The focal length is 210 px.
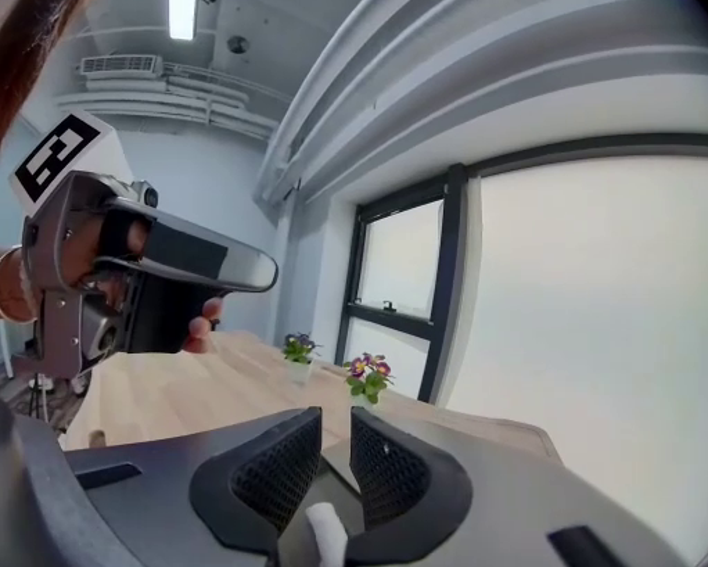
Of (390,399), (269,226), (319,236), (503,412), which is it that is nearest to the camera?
(390,399)

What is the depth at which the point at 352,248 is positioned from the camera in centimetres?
173.2

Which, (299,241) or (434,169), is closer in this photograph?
(434,169)

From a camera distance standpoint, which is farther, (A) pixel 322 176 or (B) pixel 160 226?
(A) pixel 322 176

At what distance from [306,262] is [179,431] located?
1.69 meters

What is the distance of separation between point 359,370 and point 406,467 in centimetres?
39.6

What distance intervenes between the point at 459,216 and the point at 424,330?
60.9 cm

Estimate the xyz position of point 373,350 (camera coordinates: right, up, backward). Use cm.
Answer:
(14.5, -47.6, -144.9)

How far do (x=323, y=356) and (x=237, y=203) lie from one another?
191.9 centimetres

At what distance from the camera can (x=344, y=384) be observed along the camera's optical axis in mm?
604

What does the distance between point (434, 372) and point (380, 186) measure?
1.22 meters

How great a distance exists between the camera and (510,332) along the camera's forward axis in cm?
78.0

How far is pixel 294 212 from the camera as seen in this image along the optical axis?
6.986 ft

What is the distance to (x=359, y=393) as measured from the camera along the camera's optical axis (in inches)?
16.13

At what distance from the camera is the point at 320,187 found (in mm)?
1870

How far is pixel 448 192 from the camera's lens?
1044 millimetres

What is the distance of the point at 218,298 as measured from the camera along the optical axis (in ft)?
0.40

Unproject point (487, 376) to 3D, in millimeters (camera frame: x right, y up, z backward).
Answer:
(617, -405, -822)

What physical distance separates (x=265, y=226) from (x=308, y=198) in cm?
61.6

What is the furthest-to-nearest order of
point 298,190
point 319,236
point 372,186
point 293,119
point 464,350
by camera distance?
1. point 298,190
2. point 319,236
3. point 372,186
4. point 293,119
5. point 464,350

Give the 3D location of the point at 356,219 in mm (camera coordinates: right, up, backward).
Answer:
(28, 540, -1747)

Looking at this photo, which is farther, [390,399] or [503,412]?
[503,412]

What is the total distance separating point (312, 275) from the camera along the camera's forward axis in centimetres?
172.3
